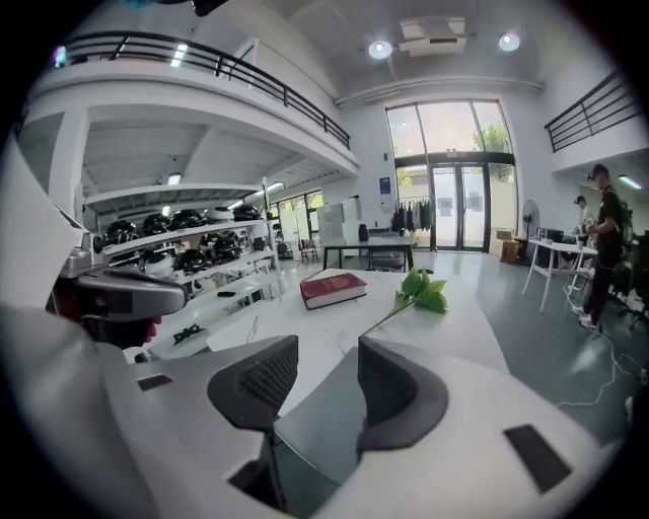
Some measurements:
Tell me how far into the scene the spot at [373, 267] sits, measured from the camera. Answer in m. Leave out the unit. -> 2.14
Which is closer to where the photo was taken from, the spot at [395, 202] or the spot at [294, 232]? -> spot at [395, 202]
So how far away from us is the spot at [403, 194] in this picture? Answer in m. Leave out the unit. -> 3.96
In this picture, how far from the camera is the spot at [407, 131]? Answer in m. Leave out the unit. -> 3.35
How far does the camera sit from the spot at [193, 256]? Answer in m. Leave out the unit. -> 1.27
